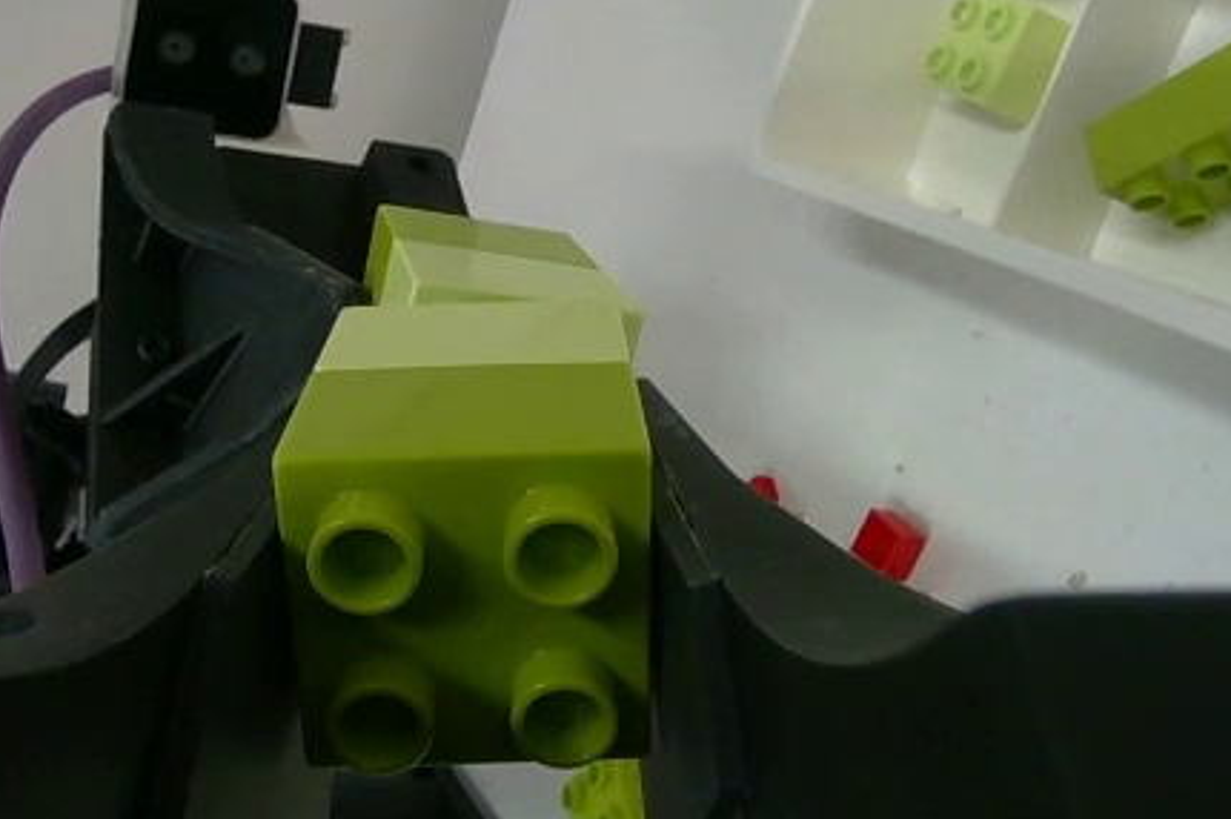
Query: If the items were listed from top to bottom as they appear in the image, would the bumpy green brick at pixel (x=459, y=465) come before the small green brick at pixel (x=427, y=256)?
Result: no
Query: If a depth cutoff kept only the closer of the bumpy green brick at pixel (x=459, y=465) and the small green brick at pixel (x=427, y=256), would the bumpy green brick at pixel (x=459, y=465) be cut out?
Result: no
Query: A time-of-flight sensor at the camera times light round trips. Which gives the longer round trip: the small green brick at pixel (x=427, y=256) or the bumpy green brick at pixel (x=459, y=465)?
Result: the small green brick
